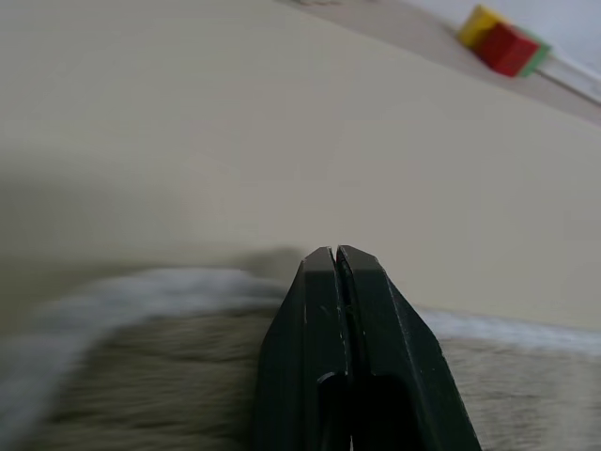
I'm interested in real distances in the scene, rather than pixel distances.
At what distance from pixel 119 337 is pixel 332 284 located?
43 millimetres

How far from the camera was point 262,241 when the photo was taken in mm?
103

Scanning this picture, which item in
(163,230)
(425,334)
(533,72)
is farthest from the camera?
(533,72)

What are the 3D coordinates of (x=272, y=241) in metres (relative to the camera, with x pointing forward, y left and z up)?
(0.104, 0.008, -0.004)

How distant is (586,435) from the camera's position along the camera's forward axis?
0.100 m

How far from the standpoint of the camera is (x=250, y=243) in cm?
10.0

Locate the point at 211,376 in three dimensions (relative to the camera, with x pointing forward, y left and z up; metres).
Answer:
(0.073, 0.018, -0.029)

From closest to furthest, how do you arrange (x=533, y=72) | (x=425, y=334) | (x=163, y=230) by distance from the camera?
(x=425, y=334), (x=163, y=230), (x=533, y=72)

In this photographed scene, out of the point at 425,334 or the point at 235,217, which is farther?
the point at 235,217

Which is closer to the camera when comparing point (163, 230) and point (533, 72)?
point (163, 230)

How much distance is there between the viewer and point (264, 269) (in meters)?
0.095

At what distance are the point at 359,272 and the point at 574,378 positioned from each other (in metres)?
0.083

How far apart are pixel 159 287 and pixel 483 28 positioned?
18.58 inches

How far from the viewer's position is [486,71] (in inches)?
14.74

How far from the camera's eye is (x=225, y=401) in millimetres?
70

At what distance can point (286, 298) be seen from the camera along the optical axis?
0.248 ft

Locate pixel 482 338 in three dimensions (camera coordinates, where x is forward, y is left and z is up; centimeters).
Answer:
(10.2, -5.0, -3.1)

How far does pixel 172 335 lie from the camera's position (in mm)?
76

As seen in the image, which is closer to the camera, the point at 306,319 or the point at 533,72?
the point at 306,319

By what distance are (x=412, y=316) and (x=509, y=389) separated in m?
0.053

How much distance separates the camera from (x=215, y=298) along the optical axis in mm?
84

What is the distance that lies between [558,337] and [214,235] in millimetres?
110
